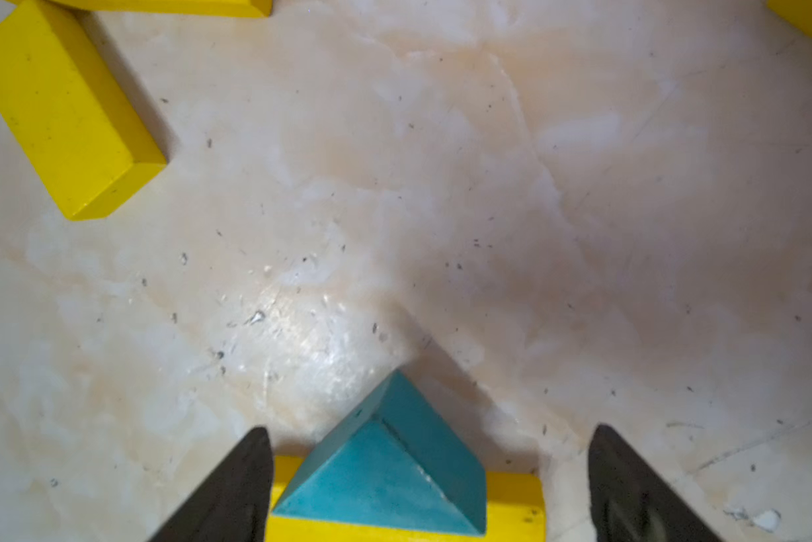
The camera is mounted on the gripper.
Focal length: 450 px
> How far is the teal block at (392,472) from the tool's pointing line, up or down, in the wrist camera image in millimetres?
27 mm down
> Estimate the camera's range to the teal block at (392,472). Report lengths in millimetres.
122 mm
